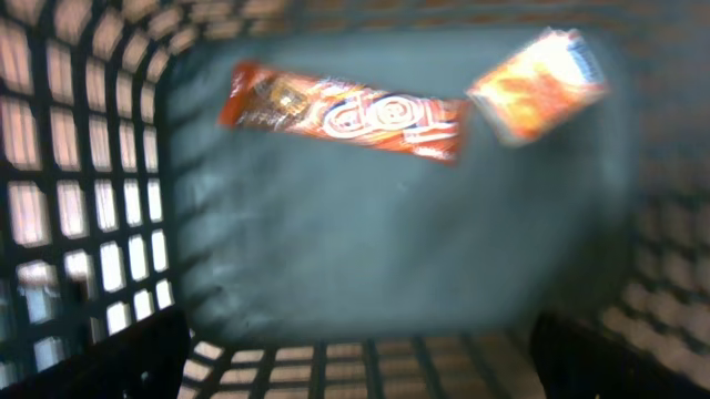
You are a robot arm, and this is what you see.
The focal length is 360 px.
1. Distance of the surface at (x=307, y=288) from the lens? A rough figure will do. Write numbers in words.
twenty-eight centimetres
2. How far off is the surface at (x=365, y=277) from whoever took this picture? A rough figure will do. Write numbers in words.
twenty-eight centimetres
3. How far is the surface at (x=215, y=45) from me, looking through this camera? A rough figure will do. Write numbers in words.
twenty-six centimetres
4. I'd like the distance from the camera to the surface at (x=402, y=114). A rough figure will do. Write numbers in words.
twenty-seven centimetres
